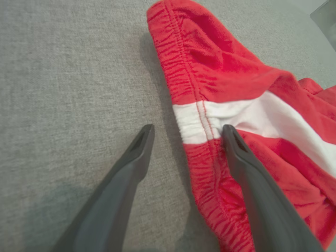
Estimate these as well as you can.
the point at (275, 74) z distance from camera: 102 mm
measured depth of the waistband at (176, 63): 103 mm
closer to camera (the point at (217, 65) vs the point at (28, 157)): The point at (28, 157)
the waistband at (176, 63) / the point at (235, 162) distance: 66 mm
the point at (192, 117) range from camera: 96 mm
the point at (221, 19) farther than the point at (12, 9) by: 80 mm
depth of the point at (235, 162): 79 mm
